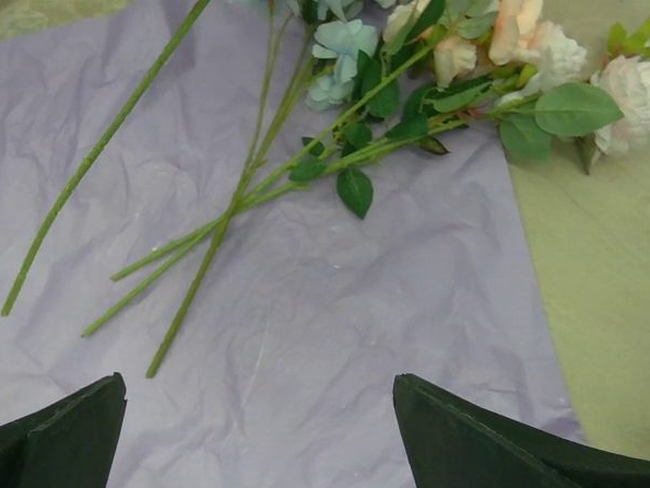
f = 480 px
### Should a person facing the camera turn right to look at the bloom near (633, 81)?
no

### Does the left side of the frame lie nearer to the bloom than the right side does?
no

